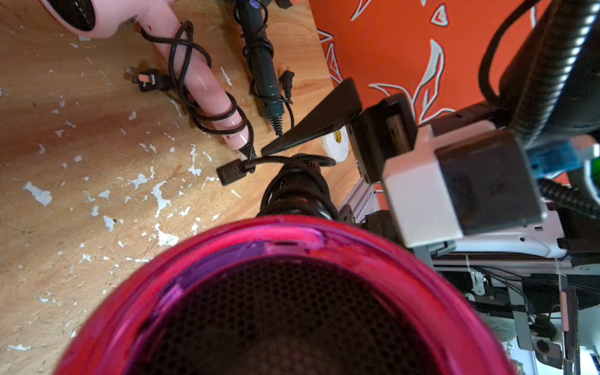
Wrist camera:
[INFO] point (28,15) depth (m): 0.20
[INFO] closer: point (181,43) or point (338,58): point (181,43)
[INFO] camera range to point (36,359) (m): 0.18
[INFO] point (91,27) z distance from camera (m): 0.21
[INFO] point (355,65) distance from lens (m): 0.74
[INFO] point (341,36) distance from lens (m): 0.72
[INFO] distance from point (355,65) to point (28,15) (m): 0.68
